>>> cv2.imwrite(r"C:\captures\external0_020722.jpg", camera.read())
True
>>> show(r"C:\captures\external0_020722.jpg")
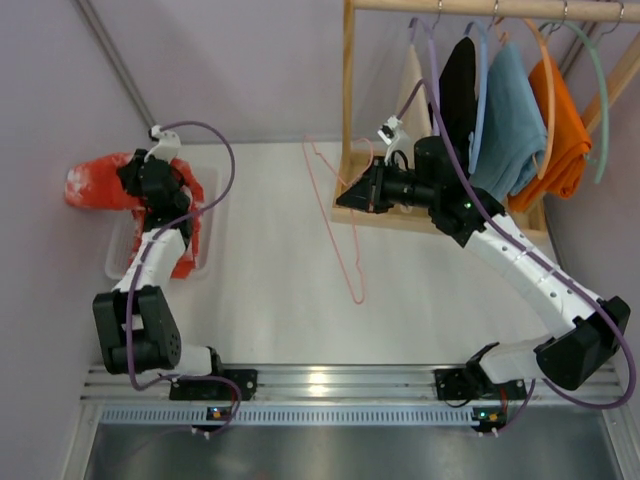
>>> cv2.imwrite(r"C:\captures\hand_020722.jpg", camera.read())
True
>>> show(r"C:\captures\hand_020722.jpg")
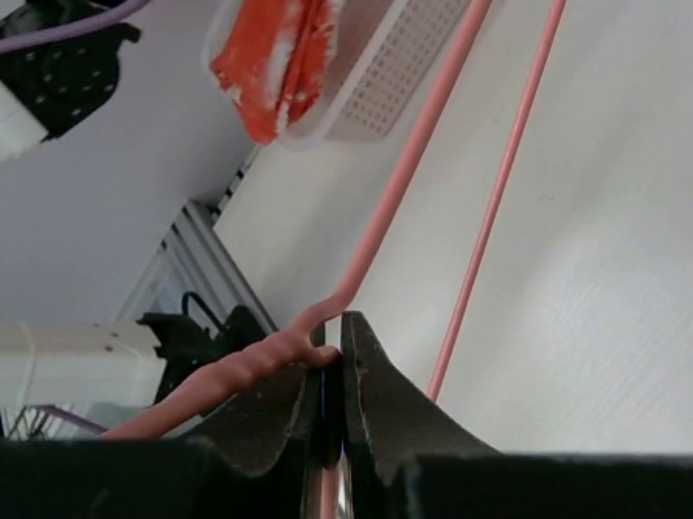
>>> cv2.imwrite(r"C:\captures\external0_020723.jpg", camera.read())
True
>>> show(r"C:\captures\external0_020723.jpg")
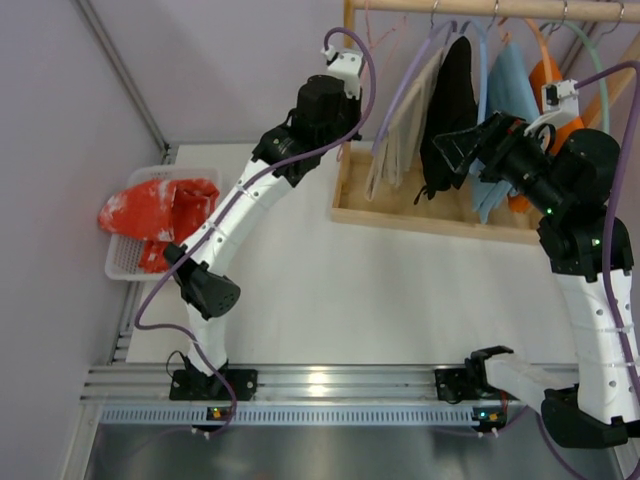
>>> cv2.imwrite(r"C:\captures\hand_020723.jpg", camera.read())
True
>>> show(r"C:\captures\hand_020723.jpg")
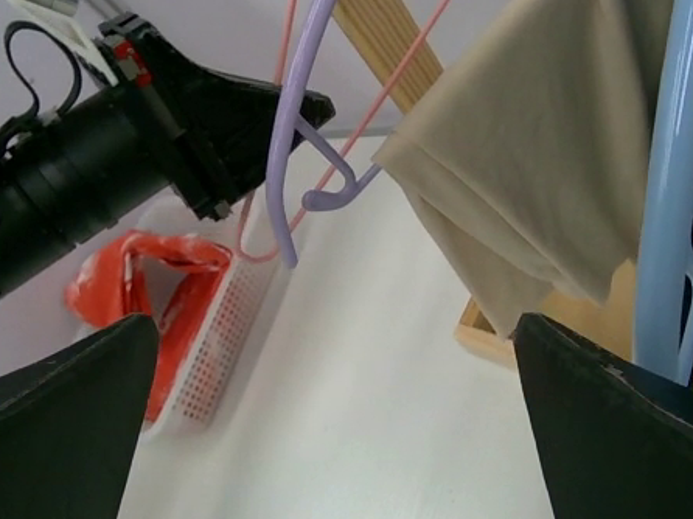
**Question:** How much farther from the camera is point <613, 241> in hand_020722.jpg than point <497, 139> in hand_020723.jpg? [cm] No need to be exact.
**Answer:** 16

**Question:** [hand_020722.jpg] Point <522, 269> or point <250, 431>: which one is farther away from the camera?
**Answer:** point <522, 269>

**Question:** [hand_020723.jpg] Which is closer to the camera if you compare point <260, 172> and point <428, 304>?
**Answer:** point <260, 172>

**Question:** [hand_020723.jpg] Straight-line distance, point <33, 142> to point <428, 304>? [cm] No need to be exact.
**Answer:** 51

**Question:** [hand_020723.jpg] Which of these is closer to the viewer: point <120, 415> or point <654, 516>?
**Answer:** point <654, 516>

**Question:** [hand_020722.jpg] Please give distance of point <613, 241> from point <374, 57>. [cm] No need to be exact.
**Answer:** 24

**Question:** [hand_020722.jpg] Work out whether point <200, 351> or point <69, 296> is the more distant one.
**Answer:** point <69, 296>

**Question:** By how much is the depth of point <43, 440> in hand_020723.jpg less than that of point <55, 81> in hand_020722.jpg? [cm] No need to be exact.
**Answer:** 26

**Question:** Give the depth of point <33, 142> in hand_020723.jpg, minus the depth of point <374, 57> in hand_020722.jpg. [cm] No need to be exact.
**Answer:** -23

